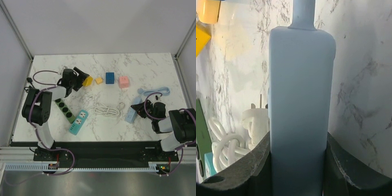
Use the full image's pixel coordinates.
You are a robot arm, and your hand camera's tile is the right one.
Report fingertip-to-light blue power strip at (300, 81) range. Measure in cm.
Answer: It measures 6.5 cm.
